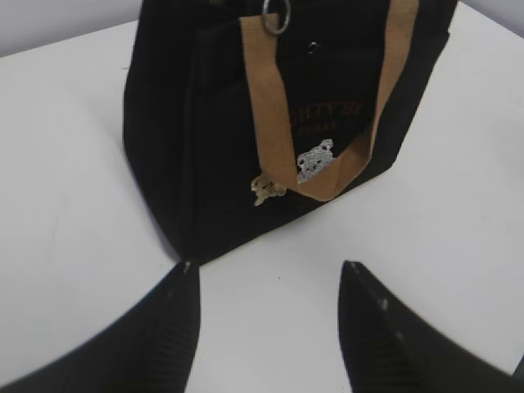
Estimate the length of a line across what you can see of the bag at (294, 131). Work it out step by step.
Real size ≈ 26.3 cm
Endpoints: (124, 131), (406, 131)
Size in the image = 406 - 124 = 282 px
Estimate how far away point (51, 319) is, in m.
0.310
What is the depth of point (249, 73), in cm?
24.3
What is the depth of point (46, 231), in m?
0.353
